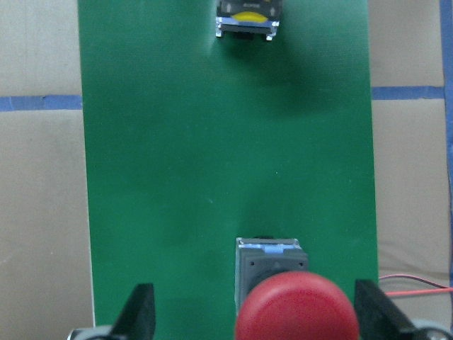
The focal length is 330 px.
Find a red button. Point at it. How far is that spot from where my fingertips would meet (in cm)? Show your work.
Where the fingertips would meet: at (252, 289), depth ≈ 16.0 cm
Red button: at (294, 304), depth ≈ 11.8 cm
Forward = object depth - fingertip depth = 11.8 - 16.0 = -4.2 cm
Right of the fingertips ≈ 1.2 cm
Down from the fingertips ≈ -1.0 cm
Straight-line distance = sqrt(forward^2 + right^2 + down^2) = sqrt((-4.2)^2 + 1.2^2 + (-1.0)^2) = 4.5 cm
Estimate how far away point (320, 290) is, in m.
0.120
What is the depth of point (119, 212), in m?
0.161
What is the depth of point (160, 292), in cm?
16.3
